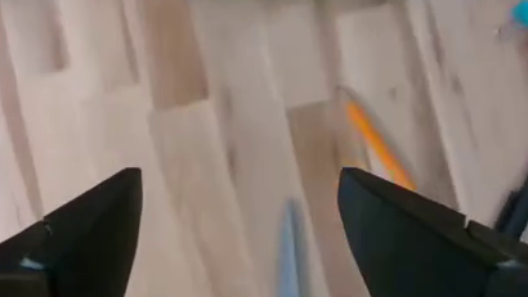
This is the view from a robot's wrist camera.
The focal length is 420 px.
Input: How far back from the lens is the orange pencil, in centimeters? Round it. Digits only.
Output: 26
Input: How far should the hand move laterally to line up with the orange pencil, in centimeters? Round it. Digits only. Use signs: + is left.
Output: -8
